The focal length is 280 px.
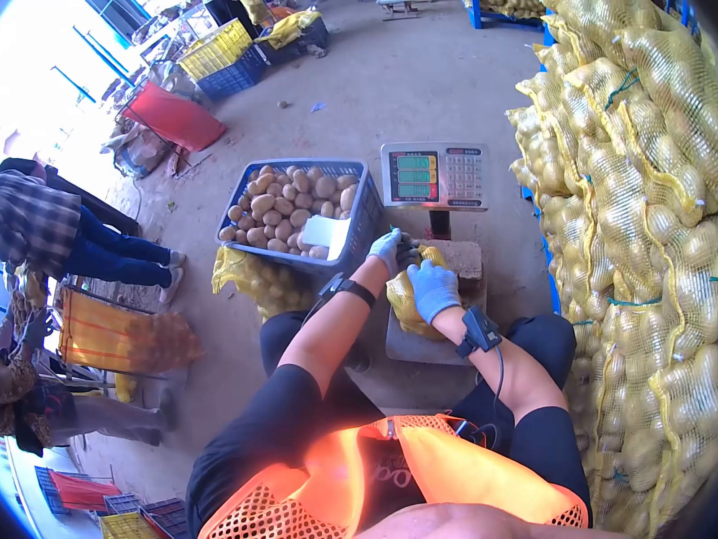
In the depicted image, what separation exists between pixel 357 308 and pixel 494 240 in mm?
656

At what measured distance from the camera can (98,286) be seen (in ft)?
5.142

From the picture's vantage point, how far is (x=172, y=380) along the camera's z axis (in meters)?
1.076

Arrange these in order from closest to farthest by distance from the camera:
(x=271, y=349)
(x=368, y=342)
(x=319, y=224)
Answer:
(x=271, y=349)
(x=319, y=224)
(x=368, y=342)

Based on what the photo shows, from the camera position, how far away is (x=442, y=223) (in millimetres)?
806

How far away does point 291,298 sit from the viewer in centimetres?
98.6

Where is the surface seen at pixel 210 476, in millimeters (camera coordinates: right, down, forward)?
(-127, 183, 163)

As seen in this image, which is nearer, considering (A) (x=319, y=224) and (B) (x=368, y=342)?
(A) (x=319, y=224)

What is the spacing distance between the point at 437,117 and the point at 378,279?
1.016 meters

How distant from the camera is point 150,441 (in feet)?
3.127

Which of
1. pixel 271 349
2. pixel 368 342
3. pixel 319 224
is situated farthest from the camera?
pixel 368 342

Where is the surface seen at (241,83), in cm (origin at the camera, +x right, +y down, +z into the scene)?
(-91.2, -144.7, 165.9)

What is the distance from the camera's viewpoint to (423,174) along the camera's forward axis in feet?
1.972

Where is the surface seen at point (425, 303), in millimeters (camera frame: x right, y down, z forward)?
(118, 61, 477)

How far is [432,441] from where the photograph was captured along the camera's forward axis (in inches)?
10.79

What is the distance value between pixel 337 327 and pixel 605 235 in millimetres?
476

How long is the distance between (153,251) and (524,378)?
1602 millimetres

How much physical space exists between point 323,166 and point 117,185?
115.23 inches

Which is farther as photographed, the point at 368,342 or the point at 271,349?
the point at 368,342

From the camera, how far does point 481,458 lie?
22.5 cm

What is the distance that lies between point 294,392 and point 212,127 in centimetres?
192.0

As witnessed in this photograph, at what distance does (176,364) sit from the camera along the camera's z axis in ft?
3.379
